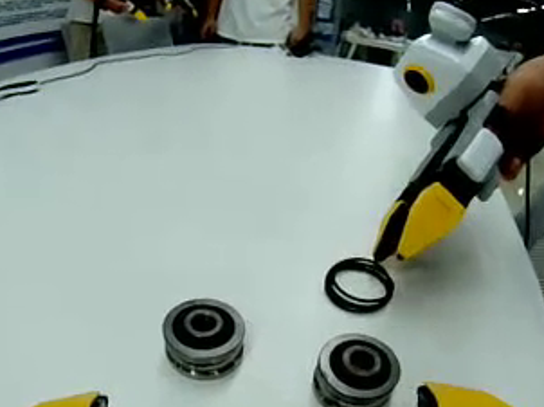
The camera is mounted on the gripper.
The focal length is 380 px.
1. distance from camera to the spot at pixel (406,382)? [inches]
7.1 inches
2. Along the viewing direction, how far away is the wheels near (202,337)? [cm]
17.3 centimetres
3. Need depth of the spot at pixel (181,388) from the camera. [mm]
167 millimetres
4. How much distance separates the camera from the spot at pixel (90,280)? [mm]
225 millimetres
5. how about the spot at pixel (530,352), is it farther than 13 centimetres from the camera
Yes
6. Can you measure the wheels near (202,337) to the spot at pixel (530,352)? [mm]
211 millimetres
